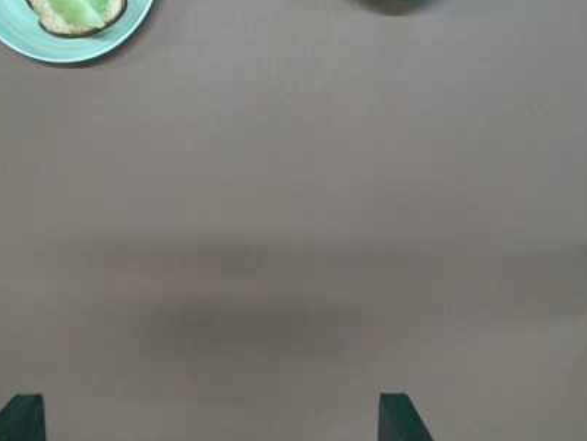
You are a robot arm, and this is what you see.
Question: Let me know the depth of the point at (145, 22). Measure in centimeters. Leave out the unit.
Answer: 56

Question: What's the depth of the point at (347, 68) in this frame? Measure in centimeters. Leave out the unit.
Answer: 58

Question: What's the distance from my viewpoint to the point at (366, 204)? Measure in centimeters. Leave out the unit.
Answer: 61

Question: Please compute the straight-line distance between the point at (92, 280) and the point at (189, 169). Measure in centimeters. Leave out the unit.
Answer: 16

Question: Tell me how far into the scene the point at (117, 343) sits, measured from the camera. Measure in centimeters. Leave out the unit.
Answer: 62

Question: From the point at (117, 343), how far is the point at (347, 68)? Measure in centimeters. Leave out the unit.
Answer: 39

Question: How far is the point at (92, 280) from where the picture was taken? Measure in centimeters. Leave out the unit.
Answer: 61

Question: What's the distance from my viewpoint to the point at (189, 169)? Measure in centimeters. Leave out the unit.
Answer: 59

